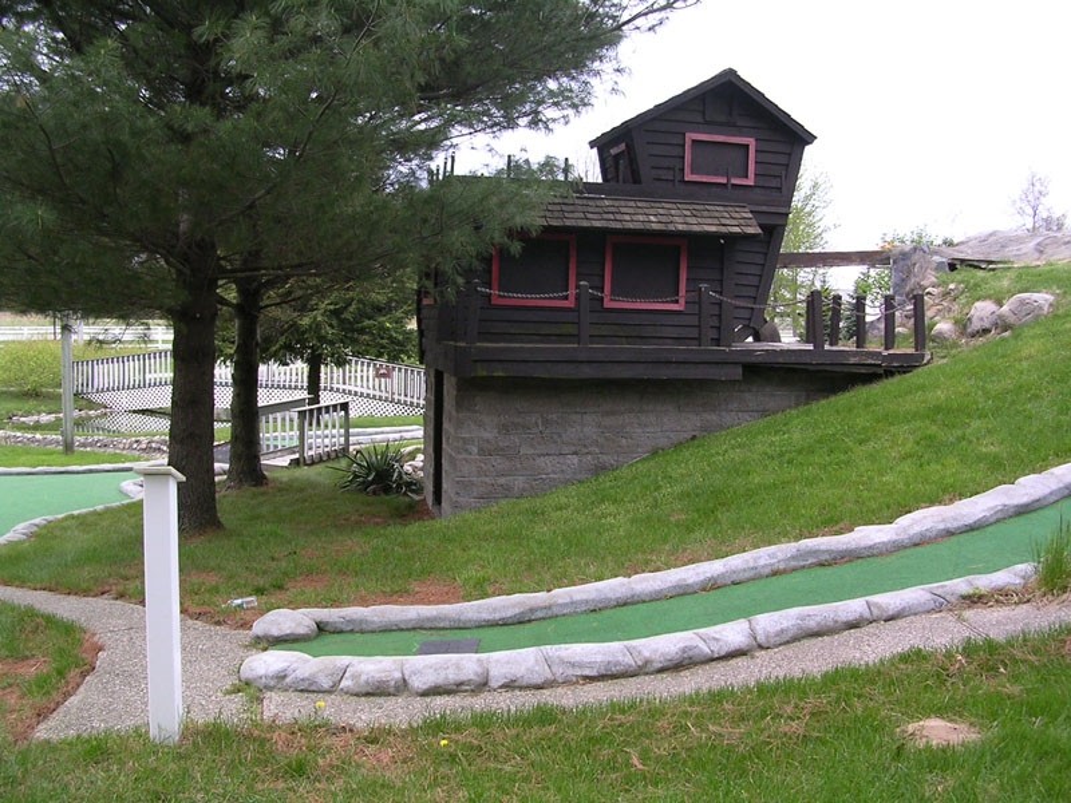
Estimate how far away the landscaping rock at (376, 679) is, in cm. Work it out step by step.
Edges: (338, 685), (405, 685)
Physical size ≈ 34.5 cm
Size in pixels = 405 - 338 = 67 px
Focal length ≈ 910 px
Distance from the camera = focal length · physical size / size in pixels = 910 · 34.5 / 67 = 468.6 cm
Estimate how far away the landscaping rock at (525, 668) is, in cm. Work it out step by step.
Edges: (488, 679), (554, 677)
Physical size ≈ 34.3 cm
Size in pixels = √((554 - 488)² + (679 - 677)²) = 66 px
Distance from the camera = focal length · physical size / size in pixels = 910 · 34.3 / 66 = 472.9 cm
